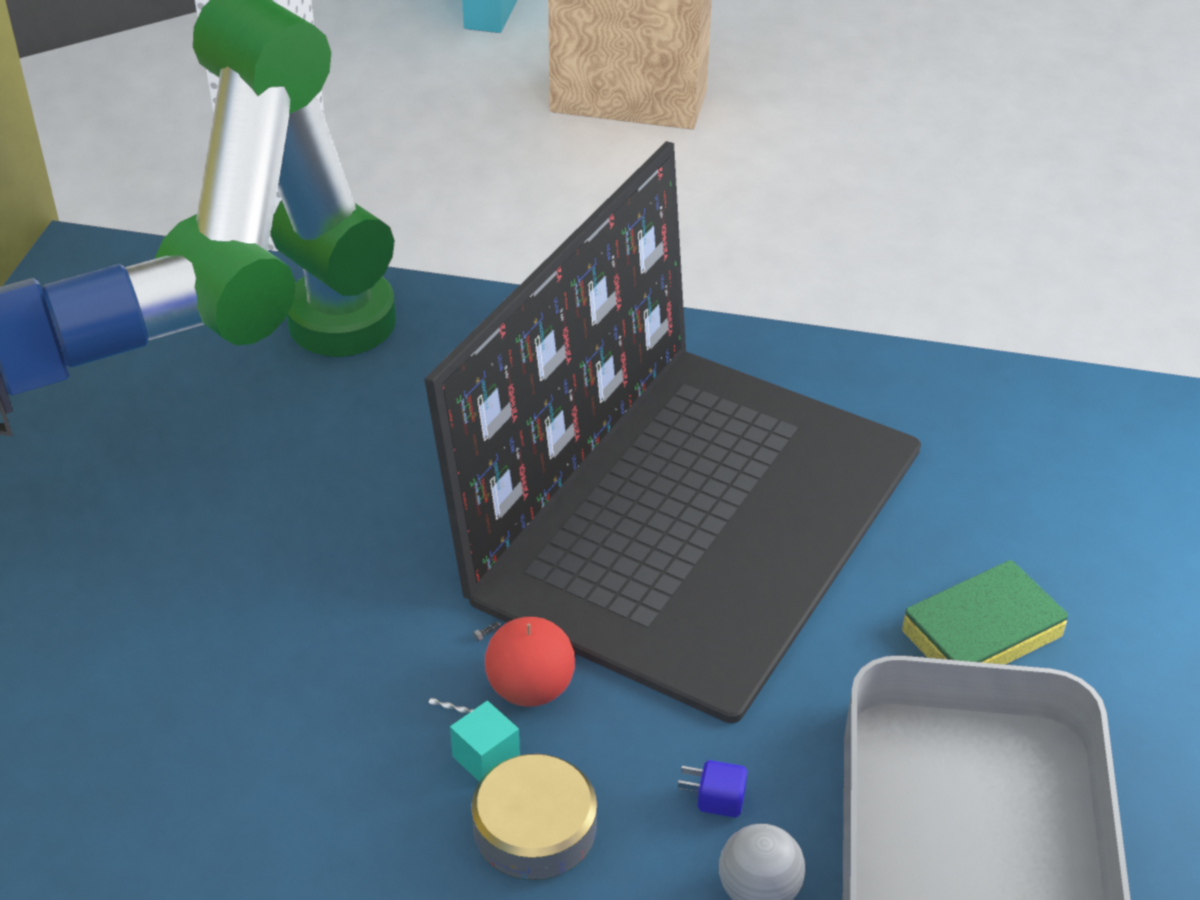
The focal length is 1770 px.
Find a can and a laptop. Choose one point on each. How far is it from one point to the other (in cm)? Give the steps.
Can: at (534, 816), depth ≈ 119.3 cm
Laptop: at (646, 468), depth ≈ 147.5 cm
Gap across the image ≈ 24.6 cm
Depth gap = 147.5 − 119.3 = 28.2 cm
Distance = √(gap across the image² + depth gap²) = √(24.6² + 28.2²) = 37.4 cm
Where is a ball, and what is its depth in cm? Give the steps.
Position in the image: (761, 864)
Opposite edges: (719, 862), (804, 862)
Size in pixels = 804 − 719 = 85 px
True size ≈ 5.5 cm
Distance = focal length × true size / size in pixels = 1770 × 5.5 / 85 = 114.5 cm
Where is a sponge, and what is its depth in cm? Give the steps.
Position in the image: (986, 618)
Opposite edges: (922, 651), (1046, 593)
Size in pixels = √((1046 − 922)² + (651 − 593)²) = 137 px
True size ≈ 11.0 cm
Distance = focal length × true size / size in pixels = 1770 × 11.0 / 137 = 142.1 cm
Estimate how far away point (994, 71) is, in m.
3.209
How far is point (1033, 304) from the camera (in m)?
2.710
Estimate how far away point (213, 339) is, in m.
1.614
